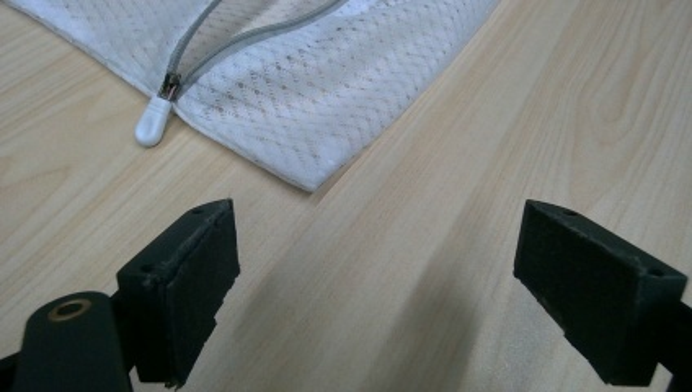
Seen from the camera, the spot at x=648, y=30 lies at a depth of 0.187 m.
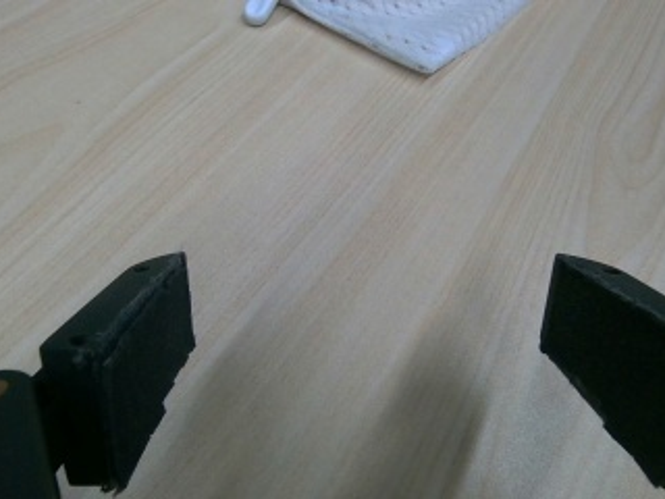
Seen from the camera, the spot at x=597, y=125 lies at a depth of 0.167 m.
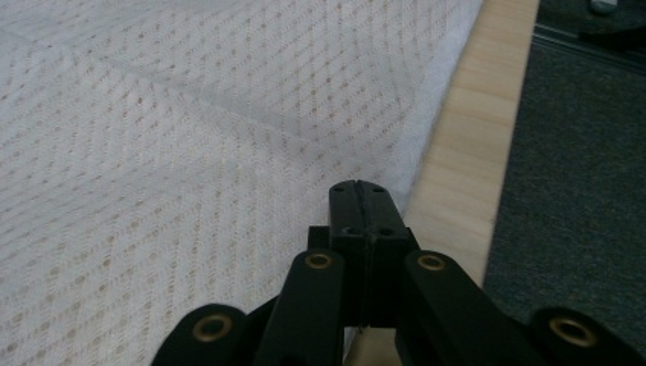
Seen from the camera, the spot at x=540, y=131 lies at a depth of 0.881 m.
